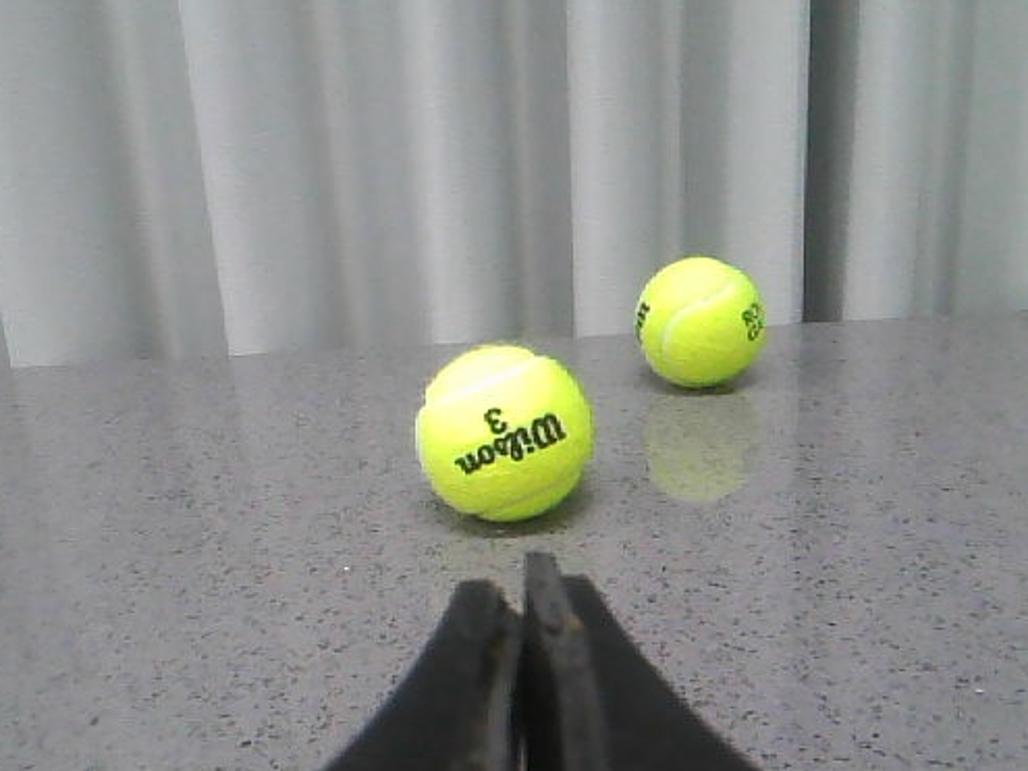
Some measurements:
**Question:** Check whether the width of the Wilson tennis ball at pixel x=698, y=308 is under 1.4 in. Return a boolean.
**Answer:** False

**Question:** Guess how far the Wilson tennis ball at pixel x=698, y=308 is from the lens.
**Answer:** About 510 mm.

